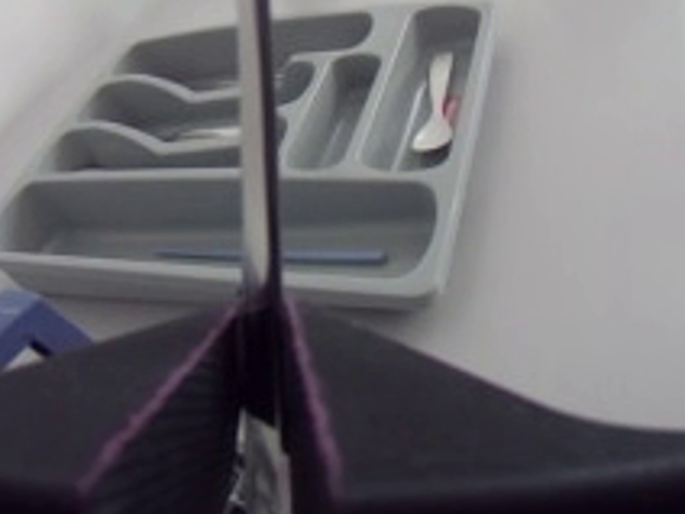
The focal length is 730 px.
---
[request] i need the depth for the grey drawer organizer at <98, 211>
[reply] The grey drawer organizer at <98, 211> sits 0.541 m from the camera.
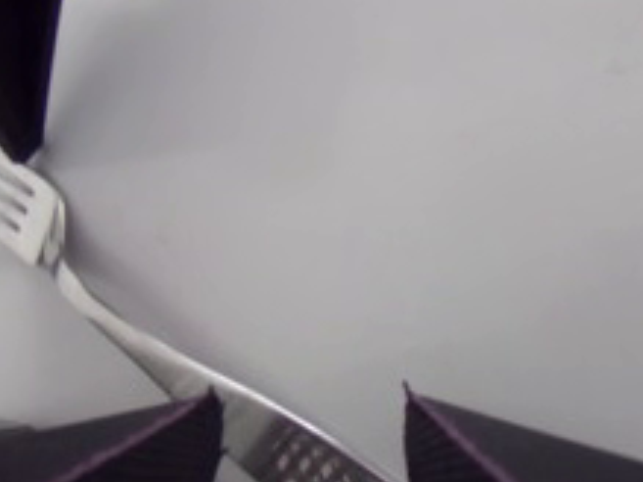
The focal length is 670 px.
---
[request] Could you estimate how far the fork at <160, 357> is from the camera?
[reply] Seen from the camera, the fork at <160, 357> lies at a depth of 0.148 m.
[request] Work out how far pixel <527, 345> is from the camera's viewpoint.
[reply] From the viewpoint of this photo, pixel <527, 345> is 0.113 m away.
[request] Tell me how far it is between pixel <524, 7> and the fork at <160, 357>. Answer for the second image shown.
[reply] Measured point to point, pixel <524, 7> and the fork at <160, 357> are 0.108 m apart.
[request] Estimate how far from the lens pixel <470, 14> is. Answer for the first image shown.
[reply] Pixel <470, 14> lies at roughly 0.539 m from the camera.
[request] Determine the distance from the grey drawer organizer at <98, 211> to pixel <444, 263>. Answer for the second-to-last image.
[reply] A straight line from the grey drawer organizer at <98, 211> to pixel <444, 263> would be 0.289 m long.
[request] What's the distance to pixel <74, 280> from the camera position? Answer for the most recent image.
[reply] Pixel <74, 280> appears at a camera distance of 0.162 m.
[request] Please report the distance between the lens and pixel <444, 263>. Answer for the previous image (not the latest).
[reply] Relative to the camera, pixel <444, 263> sits at a depth of 0.383 m.
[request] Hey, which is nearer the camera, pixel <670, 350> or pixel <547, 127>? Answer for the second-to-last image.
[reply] Pixel <670, 350> and pixel <547, 127> differ in depth, and the closer of them is pixel <670, 350>.
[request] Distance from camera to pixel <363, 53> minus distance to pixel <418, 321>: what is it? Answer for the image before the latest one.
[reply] Relative to pixel <418, 321>, pixel <363, 53> is further back by 0.121 m.
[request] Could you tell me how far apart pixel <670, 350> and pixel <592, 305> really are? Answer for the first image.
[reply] From pixel <670, 350> to pixel <592, 305> it is 0.051 m.
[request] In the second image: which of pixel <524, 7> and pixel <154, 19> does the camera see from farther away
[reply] When pixel <524, 7> and pixel <154, 19> are compared by camera distance, the farther is pixel <154, 19>.
